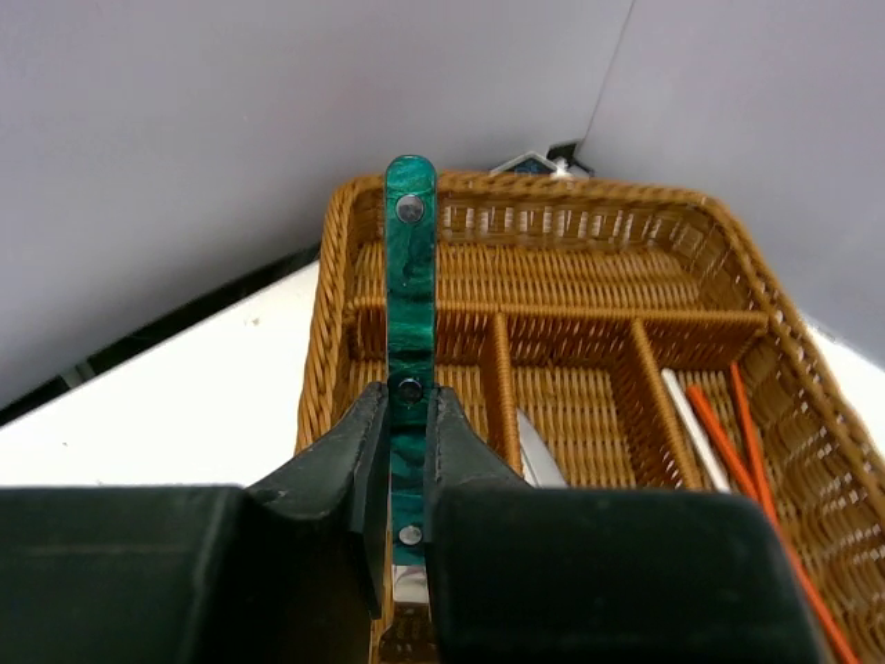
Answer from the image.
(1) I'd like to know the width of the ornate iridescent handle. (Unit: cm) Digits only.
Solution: 1
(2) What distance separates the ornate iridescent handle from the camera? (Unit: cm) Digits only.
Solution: 12
